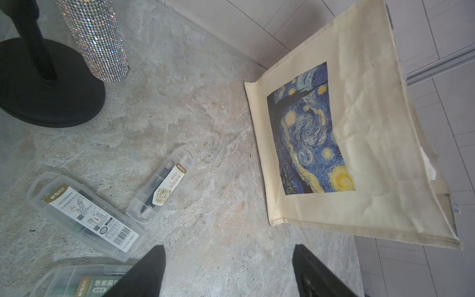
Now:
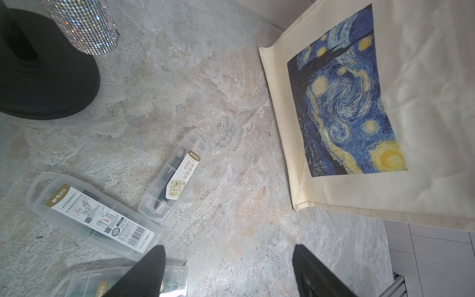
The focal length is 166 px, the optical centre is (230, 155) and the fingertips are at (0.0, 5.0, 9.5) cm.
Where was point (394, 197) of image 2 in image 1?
[347, 213]
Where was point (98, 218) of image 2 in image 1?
[89, 216]
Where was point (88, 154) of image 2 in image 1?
[86, 159]
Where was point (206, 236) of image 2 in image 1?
[186, 243]
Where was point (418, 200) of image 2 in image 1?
[364, 216]
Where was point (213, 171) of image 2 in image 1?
[197, 183]
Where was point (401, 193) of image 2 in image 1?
[352, 209]
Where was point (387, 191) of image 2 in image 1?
[342, 208]
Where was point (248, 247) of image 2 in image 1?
[225, 257]
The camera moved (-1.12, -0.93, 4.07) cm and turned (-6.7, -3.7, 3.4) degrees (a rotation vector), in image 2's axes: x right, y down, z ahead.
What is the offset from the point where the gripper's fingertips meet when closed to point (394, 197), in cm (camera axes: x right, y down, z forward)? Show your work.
Same point in image 1: (347, 213)
Lens distortion: small
Corrected for the turn = (347, 213) rotated by (6.7, 3.7, -3.4) degrees = (363, 187)
Shift in x = 363 - 394 = -31 px
Pixels from centre = 363 - 230 = 133 px
Depth = (focal length × move right - pixels from centre × move ahead) / shift = (166 × (-1.12) - 133 × 4.07) / (-31) = (-185.92 - 541.31) / (-31) = -727.23 / (-31) = 23.5 cm
Right of the camera ≈ 23.3 cm
Down from the camera ≈ 5.4 cm
From the fingertips = (right, down, depth) - fingertips = (23.3, 5.4, 23.5) - (0.0, 5.0, 9.5) = (23.3, 0.4, 14.0) cm
Between the fingers? no
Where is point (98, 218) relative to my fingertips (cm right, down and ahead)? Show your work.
Same point in image 1: (89, 216)
Lens distortion: small
Corrected for the turn = (89, 216) rotated by (6.7, 3.7, -3.4) degrees = (114, 200)
Shift in y = 200 - 218 = -18 px
Pixels from centre = 200 - 155 = 45 px
Depth = (focal length × move down - pixels from centre × move ahead) / shift = (166 × (-0.93) - 45 × 4.07) / (-18) = (-154.38 - 183.15) / (-18) = -337.53 / (-18) = 18.8 cm
Right of the camera ≈ -15.0 cm
Down from the camera ≈ 6.6 cm
From the fingertips = (right, down, depth) - fingertips = (-15.0, 6.6, 18.8) - (0.0, 5.0, 9.5) = (-15.0, 1.6, 9.3) cm
Between the fingers? no
